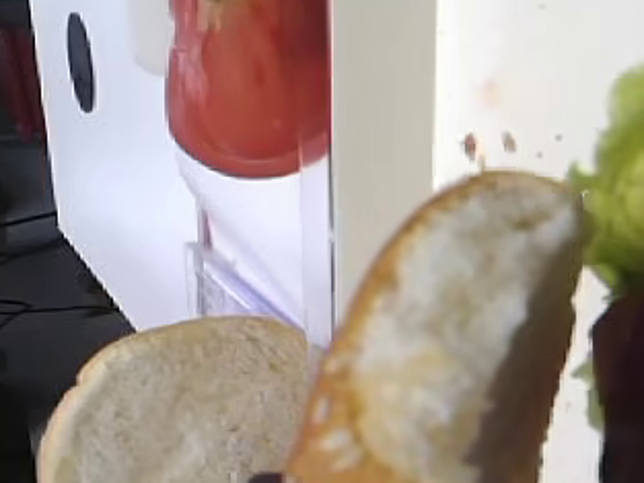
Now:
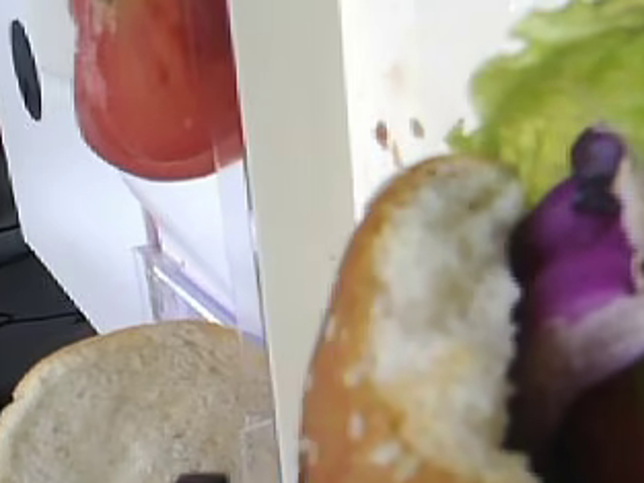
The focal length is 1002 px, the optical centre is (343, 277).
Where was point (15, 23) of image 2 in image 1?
[73, 16]
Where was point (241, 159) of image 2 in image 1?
[324, 161]
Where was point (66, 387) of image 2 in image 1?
[131, 373]
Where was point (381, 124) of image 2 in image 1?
[470, 136]
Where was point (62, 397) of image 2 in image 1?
[126, 383]
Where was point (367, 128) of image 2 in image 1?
[454, 139]
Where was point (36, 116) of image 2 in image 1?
[86, 107]
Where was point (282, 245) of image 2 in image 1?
[360, 249]
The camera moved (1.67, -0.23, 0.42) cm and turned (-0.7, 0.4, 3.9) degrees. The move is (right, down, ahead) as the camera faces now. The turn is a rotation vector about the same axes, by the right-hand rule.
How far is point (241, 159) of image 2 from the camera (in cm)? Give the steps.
Same point in image 1: (324, 161)
Lens distortion: small
With the camera's turn undone = (324, 161) rotated by (0.7, -0.4, -3.9) degrees = (309, 150)
Shift in x = 309 - 241 = 68 px
Pixels from centre = 309 - 343 = -34 px
Depth = (focal length * move right - pixels from centre * move ahead) / shift = (1002 * 1.67 - (-34) * 0.42) / 68 = (1673.34 - (-14.28)) / 68 = 1687.62 / 68 = 24.8 cm
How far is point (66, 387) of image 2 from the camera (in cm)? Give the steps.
Same point in image 1: (131, 373)
Lens distortion: small
With the camera's turn undone = (131, 373) rotated by (0.7, -0.4, -3.9) degrees = (131, 375)
Shift in x = 131 - 66 = 65 px
Pixels from centre = 131 - 343 = -212 px
Depth = (focal length * move right - pixels from centre * move ahead) / shift = (1002 * 1.67 - (-212) * 0.42) / 65 = (1673.34 - (-89.04)) / 65 = 1762.38 / 65 = 27.1 cm
